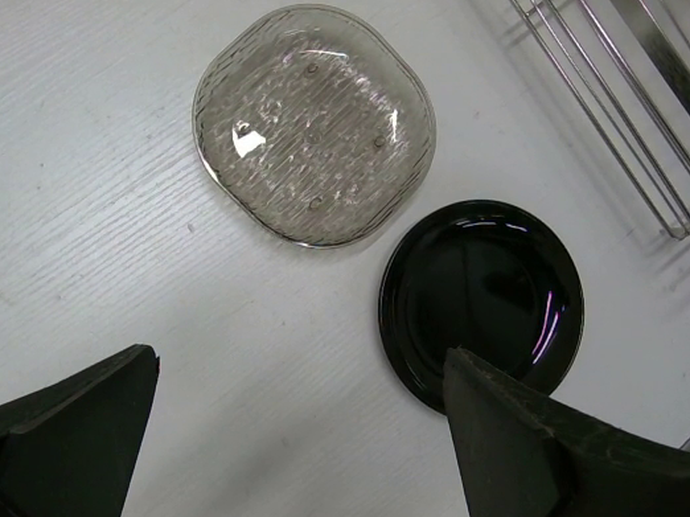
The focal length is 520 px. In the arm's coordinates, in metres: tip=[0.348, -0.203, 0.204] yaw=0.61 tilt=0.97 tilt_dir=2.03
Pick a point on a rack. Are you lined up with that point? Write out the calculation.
Rack: at (685, 72)
Going straight down, the gripper lands at: (248, 346)
Error right in the image ≈ 0.220 m
Error up in the image ≈ 0.145 m
Image right, in the arm's axes = (cos(yaw), sin(yaw)) = (cos(0.61), sin(0.61)) = (0.820, 0.573)
Image up, in the arm's axes = (-sin(yaw), cos(yaw)) = (-0.573, 0.820)
Move = error right * image right + error up * image up = 0.220 * (0.820, 0.573) + 0.145 * (-0.573, 0.820) = (0.097, 0.245) m
New position = tip + move = (0.348, -0.203) + (0.097, 0.245) = (0.445, 0.042) m
Distance to move = sqrt(0.097^2 + 0.245^2) = 0.264 m
Lined up (within 0.02 m)? 0.264 >= 0.02, so no
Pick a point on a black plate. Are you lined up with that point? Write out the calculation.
Black plate: at (481, 282)
Going straight down, the gripper lands at: (248, 346)
Error right in the image ≈ 0.157 m
Error up in the image ≈ 0.043 m
Image right, in the arm's axes = (cos(yaw), sin(yaw)) = (cos(0.61), sin(0.61)) = (0.820, 0.573)
Image up, in the arm's axes = (-sin(yaw), cos(yaw)) = (-0.573, 0.820)
Move = error right * image right + error up * image up = 0.157 * (0.820, 0.573) + 0.043 * (-0.573, 0.820) = (0.104, 0.125) m
New position = tip + move = (0.348, -0.203) + (0.104, 0.125) = (0.452, -0.078) m
Distance to move = sqrt(0.104^2 + 0.125^2) = 0.163 m
Lined up (within 0.02 m)? 0.163 >= 0.02, so no
